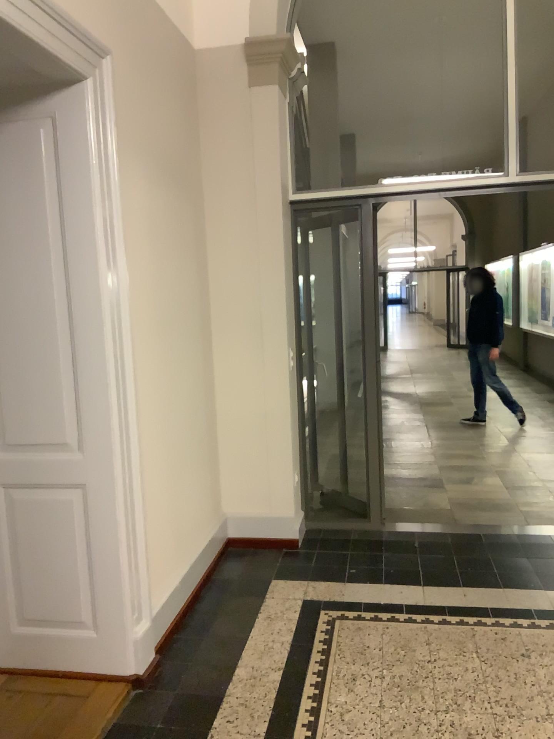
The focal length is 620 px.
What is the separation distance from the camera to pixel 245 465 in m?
3.87

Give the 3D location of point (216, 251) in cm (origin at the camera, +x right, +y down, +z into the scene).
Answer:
(-36, -67, 374)

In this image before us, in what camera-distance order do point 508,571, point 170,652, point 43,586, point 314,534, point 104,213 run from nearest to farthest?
1. point 104,213
2. point 43,586
3. point 170,652
4. point 508,571
5. point 314,534

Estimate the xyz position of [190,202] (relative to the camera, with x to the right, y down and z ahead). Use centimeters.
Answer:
(-50, -93, 362)

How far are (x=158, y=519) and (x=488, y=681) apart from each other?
4.96 feet

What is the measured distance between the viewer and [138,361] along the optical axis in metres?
2.68

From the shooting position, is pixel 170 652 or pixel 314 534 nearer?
pixel 170 652

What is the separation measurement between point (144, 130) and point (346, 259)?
1.60 meters

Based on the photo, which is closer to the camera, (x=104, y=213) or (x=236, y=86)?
(x=104, y=213)

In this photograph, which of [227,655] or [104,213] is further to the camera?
[227,655]

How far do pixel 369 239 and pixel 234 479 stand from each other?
68.9 inches

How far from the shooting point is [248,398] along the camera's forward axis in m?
3.81

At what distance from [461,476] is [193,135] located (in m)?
3.21

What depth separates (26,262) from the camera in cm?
238

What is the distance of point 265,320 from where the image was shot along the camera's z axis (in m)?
3.75

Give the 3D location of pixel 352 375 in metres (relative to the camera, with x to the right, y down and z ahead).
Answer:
(0.50, 0.09, 4.02)

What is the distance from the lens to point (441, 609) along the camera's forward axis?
297 cm

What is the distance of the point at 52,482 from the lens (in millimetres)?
2461

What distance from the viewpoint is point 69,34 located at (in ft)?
6.82

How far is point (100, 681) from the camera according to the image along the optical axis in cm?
248

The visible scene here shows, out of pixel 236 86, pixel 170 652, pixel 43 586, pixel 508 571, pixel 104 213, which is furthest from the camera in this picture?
pixel 236 86

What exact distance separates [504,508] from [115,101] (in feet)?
11.4

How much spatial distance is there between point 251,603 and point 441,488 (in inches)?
83.3
